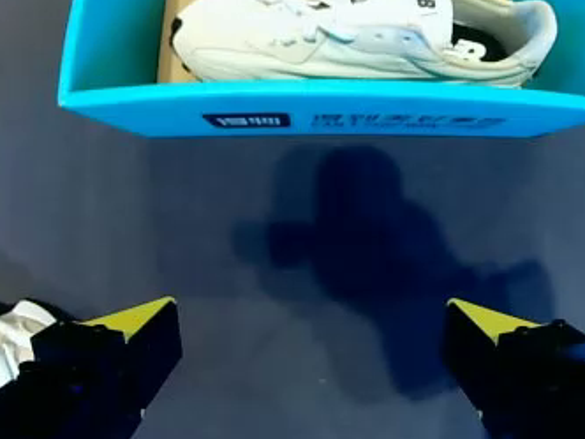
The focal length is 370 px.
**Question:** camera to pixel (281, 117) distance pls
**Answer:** Close to 23.1 cm.

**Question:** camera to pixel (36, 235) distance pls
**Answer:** Close to 32.8 cm.

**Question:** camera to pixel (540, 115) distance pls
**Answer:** Close to 20.2 cm.

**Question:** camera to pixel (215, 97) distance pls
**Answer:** Close to 18.1 cm.

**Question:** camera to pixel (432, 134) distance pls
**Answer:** Close to 30.3 cm.

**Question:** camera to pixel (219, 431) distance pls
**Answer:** Close to 34.1 cm.

